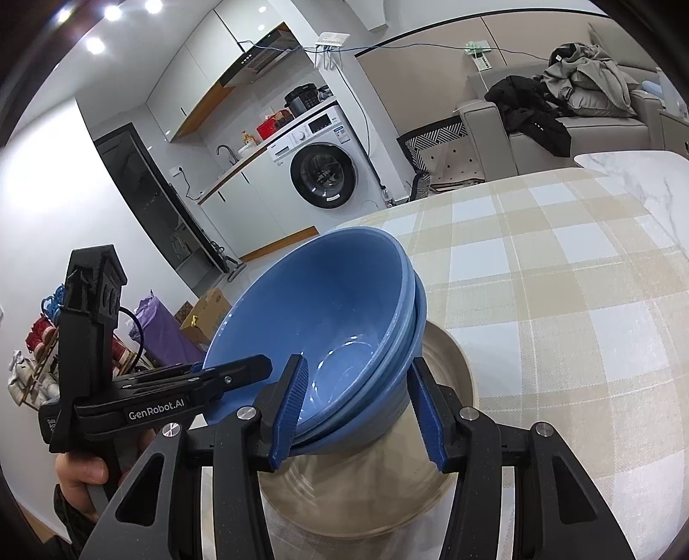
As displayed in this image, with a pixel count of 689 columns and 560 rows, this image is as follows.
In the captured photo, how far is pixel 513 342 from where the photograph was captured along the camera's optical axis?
20.9 cm

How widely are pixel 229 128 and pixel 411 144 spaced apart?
201.3 centimetres

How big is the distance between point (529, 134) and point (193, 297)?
2390 mm

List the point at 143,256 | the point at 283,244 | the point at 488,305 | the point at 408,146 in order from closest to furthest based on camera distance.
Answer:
the point at 488,305 → the point at 143,256 → the point at 408,146 → the point at 283,244

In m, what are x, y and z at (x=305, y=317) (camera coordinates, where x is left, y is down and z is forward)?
(0.043, 0.018, 0.219)

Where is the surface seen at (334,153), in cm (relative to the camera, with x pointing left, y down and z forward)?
(14.6, -96.2, 160.0)

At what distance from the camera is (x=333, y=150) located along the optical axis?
1.586 meters

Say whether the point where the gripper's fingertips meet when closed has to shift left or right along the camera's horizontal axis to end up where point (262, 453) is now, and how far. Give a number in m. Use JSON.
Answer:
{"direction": "left", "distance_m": 0.029}

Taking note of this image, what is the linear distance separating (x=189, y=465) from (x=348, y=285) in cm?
16.5

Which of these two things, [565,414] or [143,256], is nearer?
[565,414]

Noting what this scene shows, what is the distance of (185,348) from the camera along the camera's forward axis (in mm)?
1375

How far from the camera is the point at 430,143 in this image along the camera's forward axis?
1913mm

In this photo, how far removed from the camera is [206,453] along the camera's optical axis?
0.201ft

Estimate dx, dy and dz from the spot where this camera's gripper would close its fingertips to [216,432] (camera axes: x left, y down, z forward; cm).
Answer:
(4.4, 0.6, -6.4)

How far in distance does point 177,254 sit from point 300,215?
7.322ft

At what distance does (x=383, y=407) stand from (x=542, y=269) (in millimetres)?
257

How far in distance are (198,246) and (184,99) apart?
1997 millimetres

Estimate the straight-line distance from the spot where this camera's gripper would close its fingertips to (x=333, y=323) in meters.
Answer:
0.090

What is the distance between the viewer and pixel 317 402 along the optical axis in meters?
0.191

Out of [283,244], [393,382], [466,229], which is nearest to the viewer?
[393,382]

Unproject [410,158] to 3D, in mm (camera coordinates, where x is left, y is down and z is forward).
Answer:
(-464, -1185, 2027)

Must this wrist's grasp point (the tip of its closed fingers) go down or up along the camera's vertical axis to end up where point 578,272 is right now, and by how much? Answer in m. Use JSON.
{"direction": "up", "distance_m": 0.063}

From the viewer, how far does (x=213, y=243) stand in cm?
263.9

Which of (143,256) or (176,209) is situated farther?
(176,209)

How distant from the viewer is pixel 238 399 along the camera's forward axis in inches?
6.59

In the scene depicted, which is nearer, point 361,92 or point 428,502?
point 428,502

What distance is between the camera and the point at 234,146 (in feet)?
7.988
